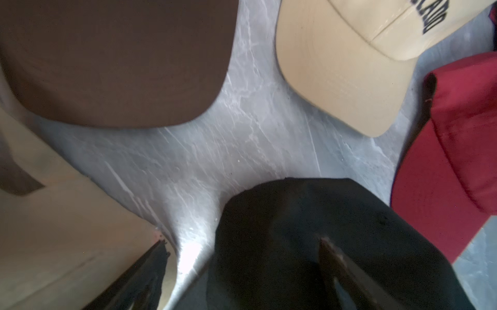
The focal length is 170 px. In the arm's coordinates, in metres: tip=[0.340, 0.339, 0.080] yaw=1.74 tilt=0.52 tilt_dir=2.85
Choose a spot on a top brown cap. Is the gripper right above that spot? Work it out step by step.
Top brown cap: at (109, 62)
Where the gripper would land: (226, 212)
Gap right in the image ≈ -0.077 m
Gap up in the image ≈ 0.100 m
Image right, in the arm's axes = (cos(yaw), sin(yaw)) = (cos(1.74), sin(1.74)) = (-0.168, 0.986)
Image up, in the arm's axes = (-sin(yaw), cos(yaw)) = (-0.986, -0.168)
Move = gap right * image right + gap up * image up = -0.077 * (-0.168, 0.986) + 0.100 * (-0.986, -0.168) = (-0.086, -0.093) m
New position = tip + move = (0.340, 0.339) + (-0.086, -0.093) = (0.254, 0.246) m
Length of the move = sqrt((-0.086)^2 + (-0.093)^2) = 0.127 m
Lined up (within 0.02 m)? 0.127 >= 0.02, so no
